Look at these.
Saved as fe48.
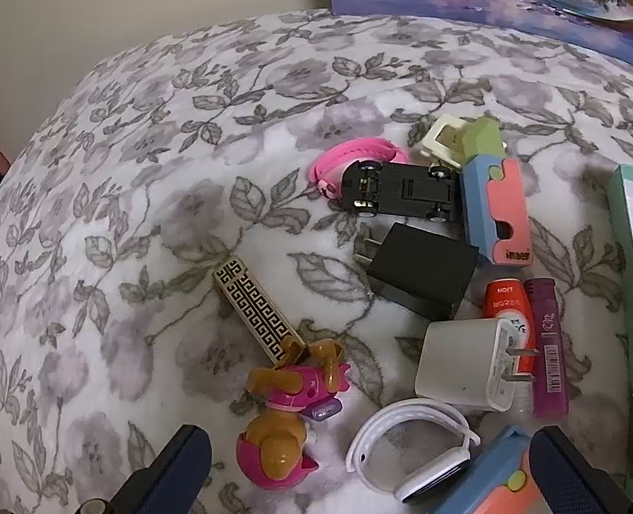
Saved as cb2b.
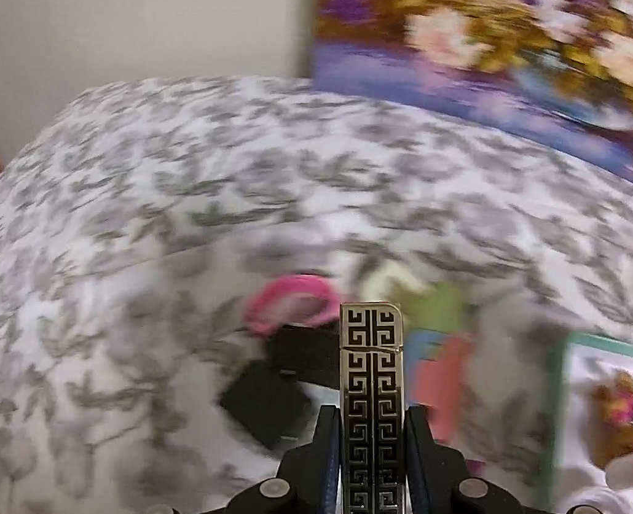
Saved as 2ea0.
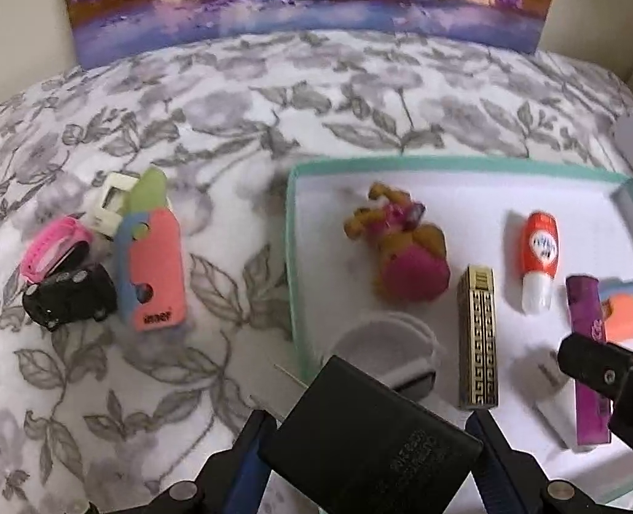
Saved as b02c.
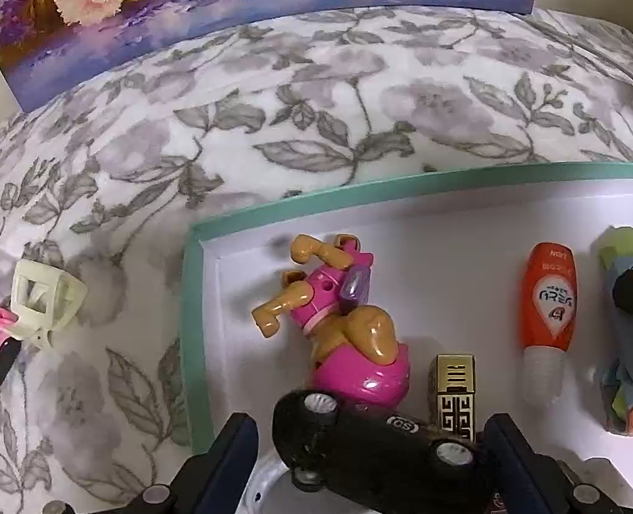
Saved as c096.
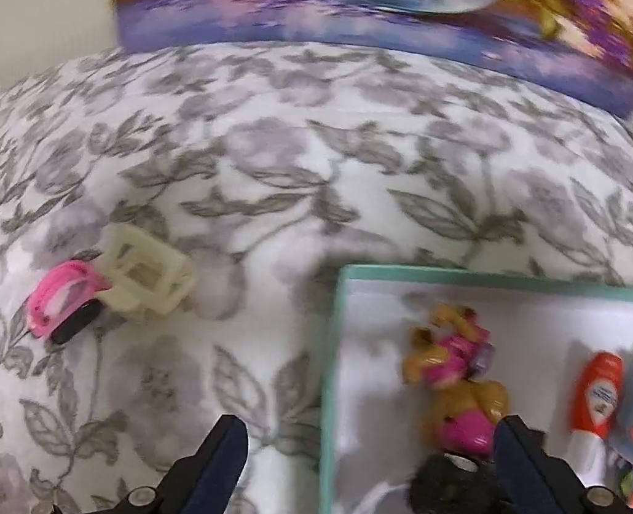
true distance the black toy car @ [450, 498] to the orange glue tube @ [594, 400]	112 millimeters
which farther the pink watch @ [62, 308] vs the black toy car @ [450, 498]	the pink watch
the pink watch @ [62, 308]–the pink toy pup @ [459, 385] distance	254 millimeters
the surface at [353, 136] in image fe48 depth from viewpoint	297 millimeters
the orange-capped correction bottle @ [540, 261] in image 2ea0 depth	205 millimeters
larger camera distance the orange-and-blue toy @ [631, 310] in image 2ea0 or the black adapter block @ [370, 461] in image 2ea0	the orange-and-blue toy
